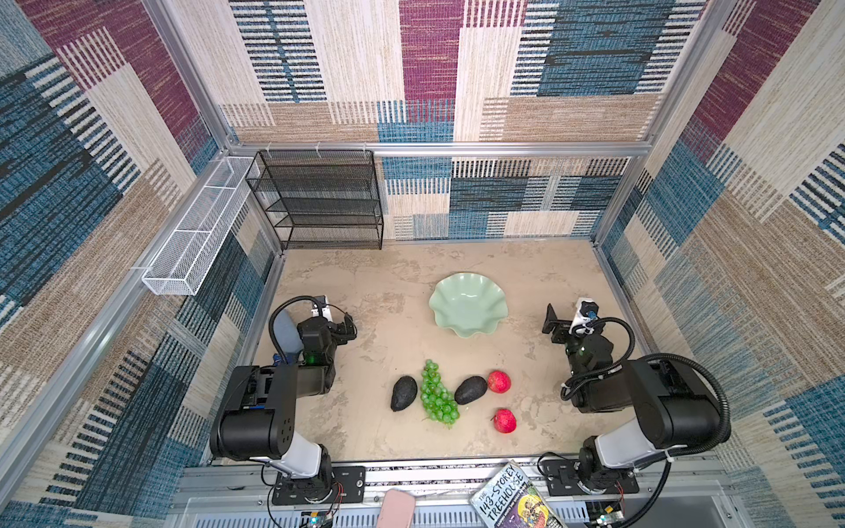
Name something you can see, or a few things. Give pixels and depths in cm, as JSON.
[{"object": "treehouse book", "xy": [509, 499], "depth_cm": 70.9}, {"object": "pink phone", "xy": [398, 508], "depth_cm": 70.1}, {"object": "black wire shelf rack", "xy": [314, 199], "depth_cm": 112.5}]
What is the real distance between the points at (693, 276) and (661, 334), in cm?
20.6
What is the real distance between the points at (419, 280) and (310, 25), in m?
0.725
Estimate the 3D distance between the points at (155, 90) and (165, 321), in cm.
49.9
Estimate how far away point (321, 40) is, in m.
0.759
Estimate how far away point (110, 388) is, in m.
0.602
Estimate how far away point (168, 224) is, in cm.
73.1
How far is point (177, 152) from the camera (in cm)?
77.9
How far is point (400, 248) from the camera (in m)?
1.219
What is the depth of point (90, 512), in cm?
55.9
